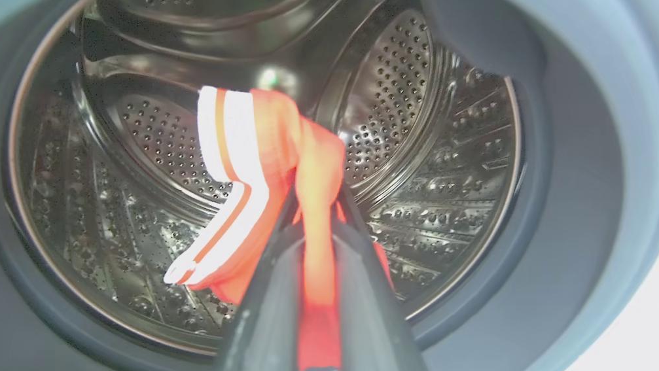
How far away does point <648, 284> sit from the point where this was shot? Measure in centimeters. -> 16.1
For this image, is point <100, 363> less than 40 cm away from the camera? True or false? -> True
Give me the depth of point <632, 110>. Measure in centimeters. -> 10.1
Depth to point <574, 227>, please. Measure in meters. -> 0.170
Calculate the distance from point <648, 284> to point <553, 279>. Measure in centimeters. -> 4.3
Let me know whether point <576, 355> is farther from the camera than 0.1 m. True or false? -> True
